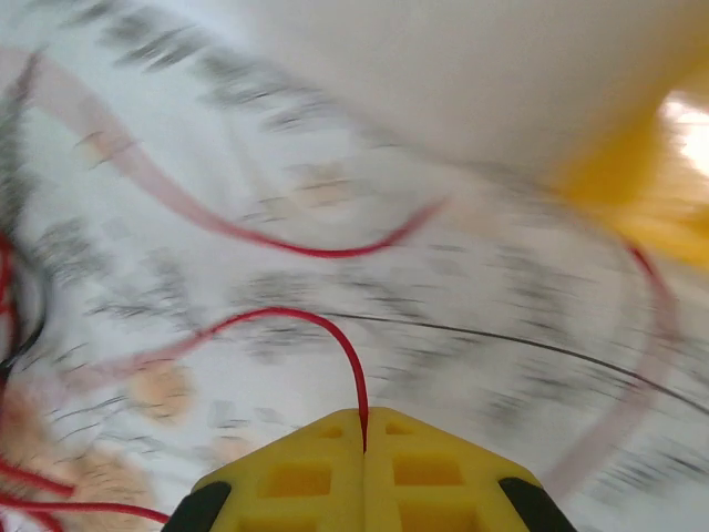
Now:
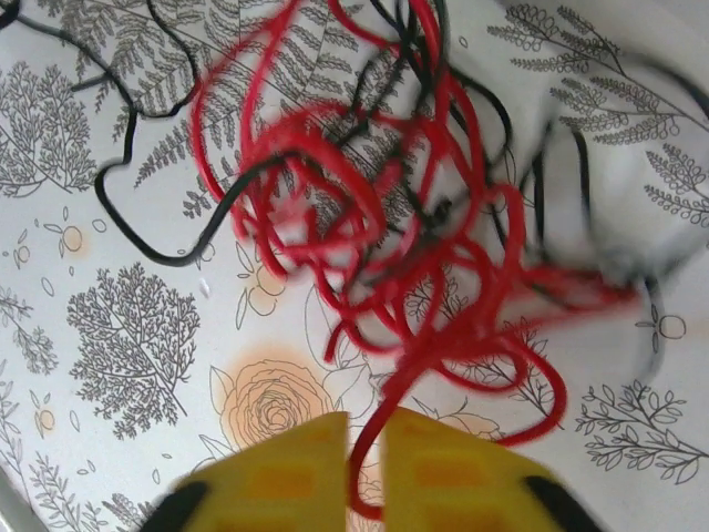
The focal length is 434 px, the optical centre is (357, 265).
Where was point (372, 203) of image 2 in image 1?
out of view
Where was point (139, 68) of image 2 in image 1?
out of view
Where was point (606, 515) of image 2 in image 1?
[289, 407]
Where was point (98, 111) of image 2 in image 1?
out of view
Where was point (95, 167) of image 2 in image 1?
out of view
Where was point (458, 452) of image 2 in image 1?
on the gripper
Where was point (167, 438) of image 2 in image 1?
out of view
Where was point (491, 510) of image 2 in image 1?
on the gripper
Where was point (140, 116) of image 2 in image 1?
out of view
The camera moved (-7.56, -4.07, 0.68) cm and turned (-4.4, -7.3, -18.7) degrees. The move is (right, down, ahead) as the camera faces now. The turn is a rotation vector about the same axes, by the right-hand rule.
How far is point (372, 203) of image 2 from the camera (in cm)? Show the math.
Same point in image 1: out of view, so can't triangulate
Depth ~ 11.6 cm
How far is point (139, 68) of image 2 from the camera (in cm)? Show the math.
Same point in image 1: out of view, so can't triangulate
Depth ~ 14.1 cm
